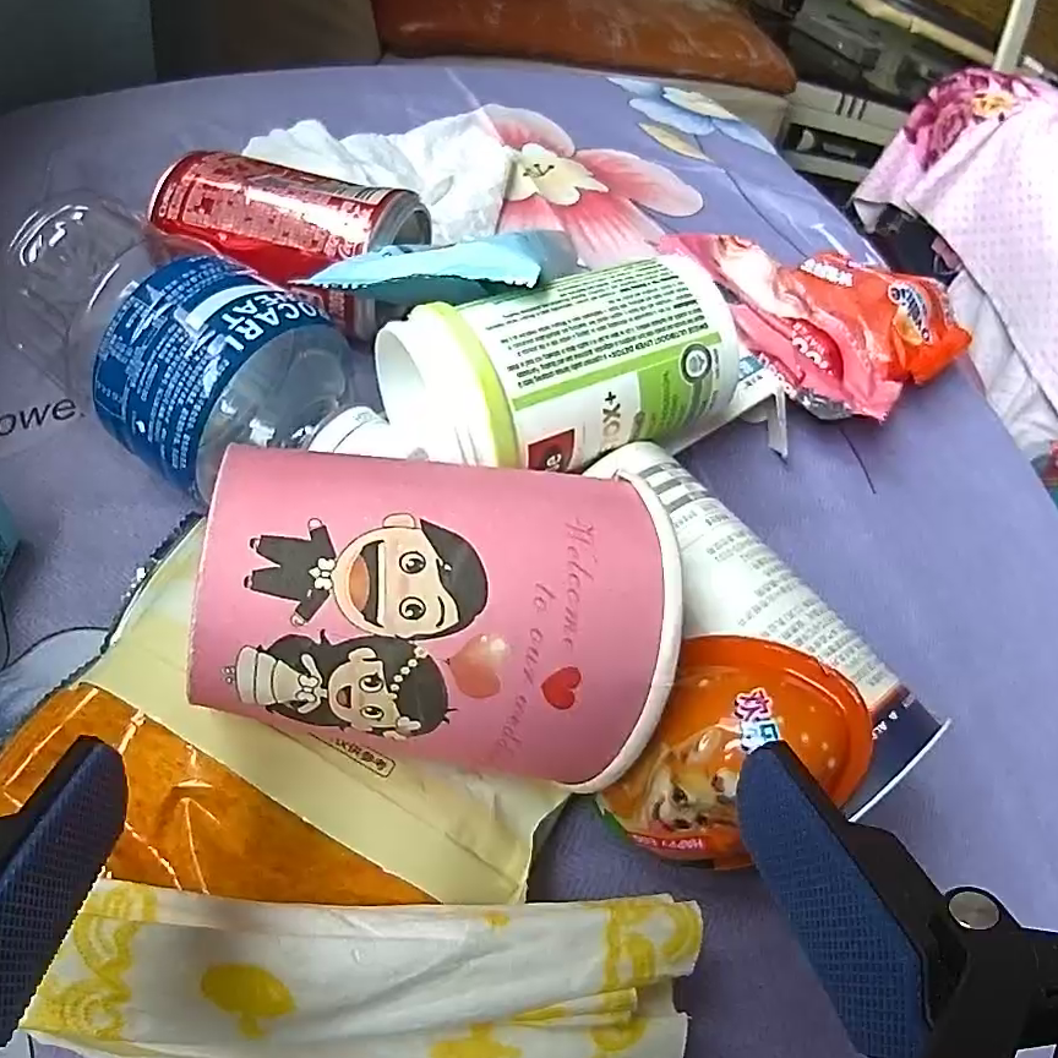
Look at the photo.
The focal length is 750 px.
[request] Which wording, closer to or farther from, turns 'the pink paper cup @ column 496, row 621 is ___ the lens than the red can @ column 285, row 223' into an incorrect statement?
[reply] farther from
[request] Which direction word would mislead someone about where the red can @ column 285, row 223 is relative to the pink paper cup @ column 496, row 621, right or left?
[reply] right
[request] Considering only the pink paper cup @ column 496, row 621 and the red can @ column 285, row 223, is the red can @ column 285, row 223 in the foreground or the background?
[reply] the background
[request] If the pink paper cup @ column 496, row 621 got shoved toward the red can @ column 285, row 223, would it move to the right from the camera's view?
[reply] no
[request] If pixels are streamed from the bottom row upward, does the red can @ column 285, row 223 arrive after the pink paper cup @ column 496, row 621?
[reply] yes
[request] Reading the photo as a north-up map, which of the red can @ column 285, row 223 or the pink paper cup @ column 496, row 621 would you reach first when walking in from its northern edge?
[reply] the red can
